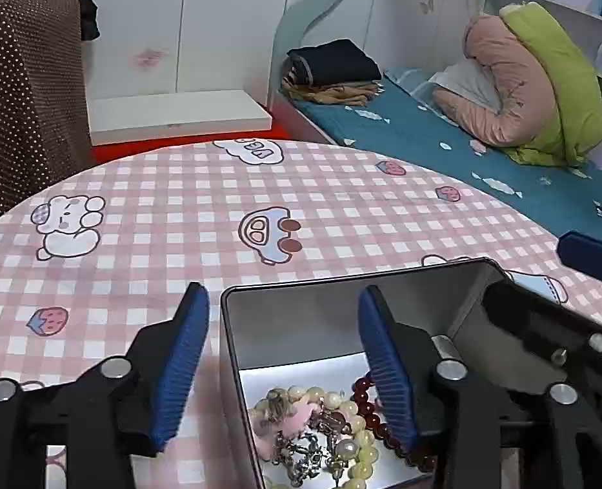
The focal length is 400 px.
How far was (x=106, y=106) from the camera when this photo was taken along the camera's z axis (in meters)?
1.19

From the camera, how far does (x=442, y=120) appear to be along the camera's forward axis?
1423 mm

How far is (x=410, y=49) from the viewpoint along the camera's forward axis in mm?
1646

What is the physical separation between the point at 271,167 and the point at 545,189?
1107mm

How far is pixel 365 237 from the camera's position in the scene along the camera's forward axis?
31.3 cm

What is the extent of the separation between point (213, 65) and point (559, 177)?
135.7 centimetres

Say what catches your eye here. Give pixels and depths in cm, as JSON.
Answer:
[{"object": "bed", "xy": [508, 165], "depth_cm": 119.9}, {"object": "pink checked tablecloth", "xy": [167, 230], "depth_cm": 28.4}, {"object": "pink charm", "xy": [288, 424], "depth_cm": 17.6}, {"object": "open metal tin", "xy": [301, 287], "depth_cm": 16.7}]

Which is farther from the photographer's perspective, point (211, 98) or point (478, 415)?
point (211, 98)

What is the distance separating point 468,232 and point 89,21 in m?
1.20

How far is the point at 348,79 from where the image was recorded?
132.8 cm

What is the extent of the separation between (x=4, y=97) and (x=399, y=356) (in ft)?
2.29

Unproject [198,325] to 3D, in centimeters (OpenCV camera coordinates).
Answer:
(-2.8, 2.3, 10.7)

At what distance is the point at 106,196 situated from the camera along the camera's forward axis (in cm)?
30.1

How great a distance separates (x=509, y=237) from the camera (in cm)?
34.2

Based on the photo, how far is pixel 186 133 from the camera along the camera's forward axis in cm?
117.5

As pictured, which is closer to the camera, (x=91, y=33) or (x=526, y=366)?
(x=526, y=366)

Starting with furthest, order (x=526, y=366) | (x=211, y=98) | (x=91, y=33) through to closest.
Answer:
(x=211, y=98) > (x=91, y=33) > (x=526, y=366)

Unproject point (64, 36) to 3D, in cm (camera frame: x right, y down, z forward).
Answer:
(-53.7, -45.4, 68.6)
